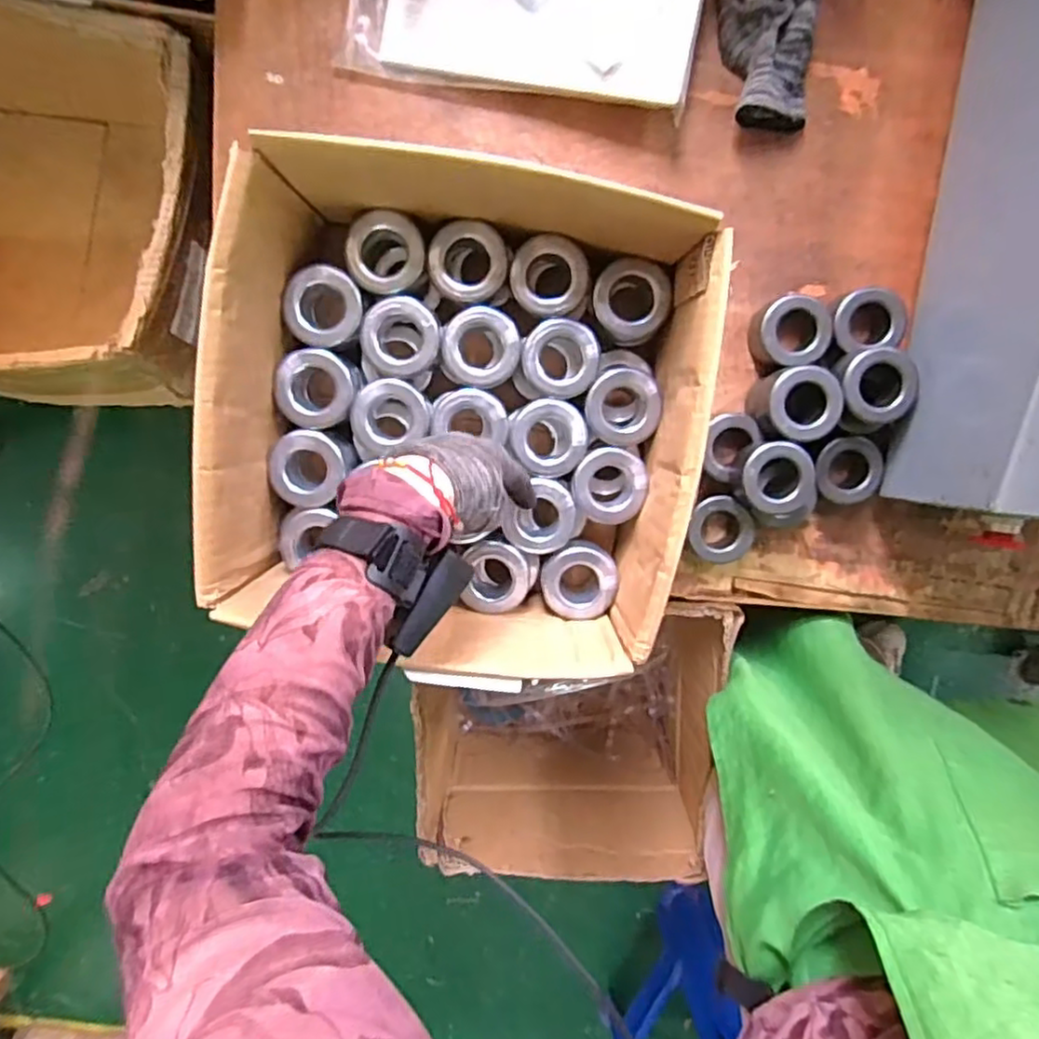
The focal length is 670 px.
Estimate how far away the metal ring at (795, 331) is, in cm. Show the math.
Edge pixels: (748, 330), (833, 330)
Physical span ≈ 7.4 cm
Span in the image = 833 - 748 = 85 px
Depth = focal length · physical span / span in the image = 670 · 7.4 / 85 = 58.3 cm
